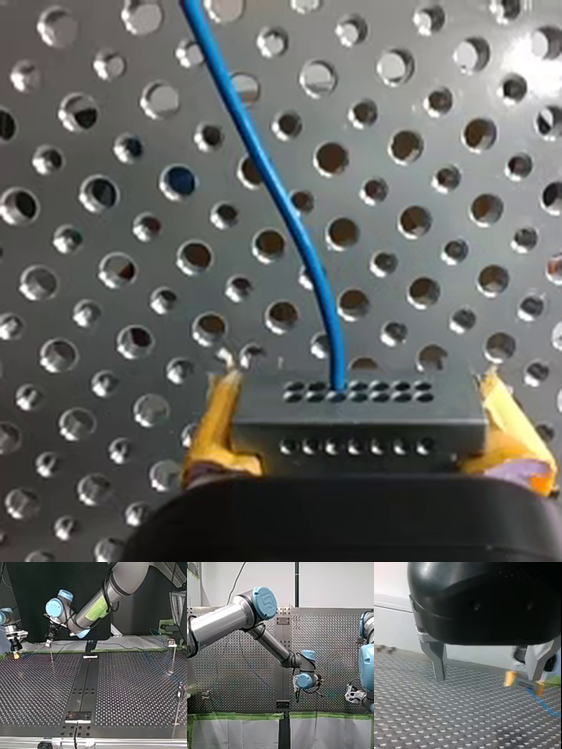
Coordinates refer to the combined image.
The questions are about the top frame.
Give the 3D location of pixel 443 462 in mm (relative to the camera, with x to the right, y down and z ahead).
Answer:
(28, 31, 118)

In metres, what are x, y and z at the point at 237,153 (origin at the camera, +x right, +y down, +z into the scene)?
(-0.011, -0.033, 0.186)

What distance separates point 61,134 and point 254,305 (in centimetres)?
6.5

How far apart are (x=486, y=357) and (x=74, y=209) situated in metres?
0.120

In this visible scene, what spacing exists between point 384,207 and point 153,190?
61 millimetres

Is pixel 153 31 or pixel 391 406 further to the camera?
pixel 153 31

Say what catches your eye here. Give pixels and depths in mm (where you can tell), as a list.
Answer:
- blue cable (281,204)
- dark multi-pin connector (357,410): 120 mm

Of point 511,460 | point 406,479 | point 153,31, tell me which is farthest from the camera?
point 153,31

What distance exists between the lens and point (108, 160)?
7.29 inches

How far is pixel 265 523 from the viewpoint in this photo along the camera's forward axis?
0.083 meters

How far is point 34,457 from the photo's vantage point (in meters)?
0.202

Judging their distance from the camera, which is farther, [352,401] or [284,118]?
[284,118]

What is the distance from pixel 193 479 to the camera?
0.399 feet

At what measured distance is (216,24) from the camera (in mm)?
179

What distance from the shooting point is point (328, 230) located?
0.191 m

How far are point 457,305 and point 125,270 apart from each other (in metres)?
0.092

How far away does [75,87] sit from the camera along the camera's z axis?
0.181 meters

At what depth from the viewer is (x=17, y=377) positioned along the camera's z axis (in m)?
0.197
